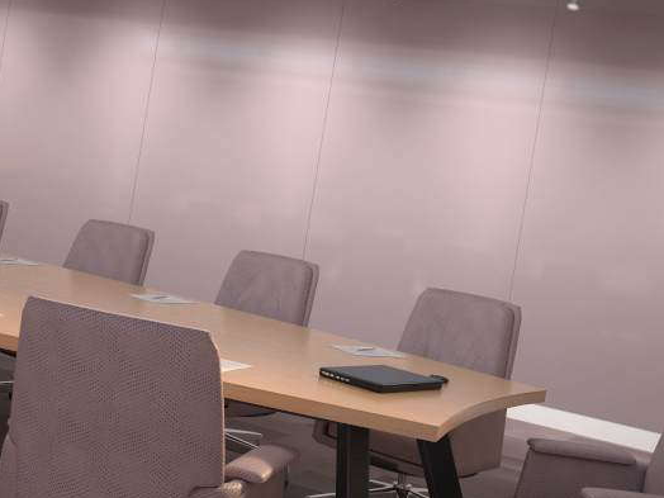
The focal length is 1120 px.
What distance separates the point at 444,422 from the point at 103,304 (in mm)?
1634

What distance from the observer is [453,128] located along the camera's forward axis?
758 cm

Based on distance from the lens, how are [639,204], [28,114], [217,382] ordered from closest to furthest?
[217,382]
[639,204]
[28,114]

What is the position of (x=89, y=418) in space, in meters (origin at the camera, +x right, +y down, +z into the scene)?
(-0.54, 0.37, 2.51)

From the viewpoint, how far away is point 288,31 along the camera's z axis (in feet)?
26.8

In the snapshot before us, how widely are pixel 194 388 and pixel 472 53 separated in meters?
5.47

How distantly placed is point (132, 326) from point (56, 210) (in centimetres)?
689

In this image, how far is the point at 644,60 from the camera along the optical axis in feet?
23.1

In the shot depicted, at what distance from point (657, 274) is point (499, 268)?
1014 mm

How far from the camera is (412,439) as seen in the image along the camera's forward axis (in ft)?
13.7

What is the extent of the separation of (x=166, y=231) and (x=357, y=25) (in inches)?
84.8

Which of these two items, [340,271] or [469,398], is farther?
[340,271]

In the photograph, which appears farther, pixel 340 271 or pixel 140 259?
pixel 340 271

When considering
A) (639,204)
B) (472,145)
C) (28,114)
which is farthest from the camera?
(28,114)

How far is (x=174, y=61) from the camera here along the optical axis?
8.60 m

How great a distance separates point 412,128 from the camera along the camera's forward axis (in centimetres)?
772

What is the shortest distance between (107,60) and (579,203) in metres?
3.97

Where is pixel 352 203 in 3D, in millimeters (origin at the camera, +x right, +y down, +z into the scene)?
(147, -322, 7906)

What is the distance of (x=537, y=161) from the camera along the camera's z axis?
7320mm

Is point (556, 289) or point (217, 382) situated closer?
point (217, 382)

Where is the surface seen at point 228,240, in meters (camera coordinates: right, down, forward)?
(-0.77, -0.07, 8.35)

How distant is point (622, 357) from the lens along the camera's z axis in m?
7.06

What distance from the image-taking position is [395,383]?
3.21 m
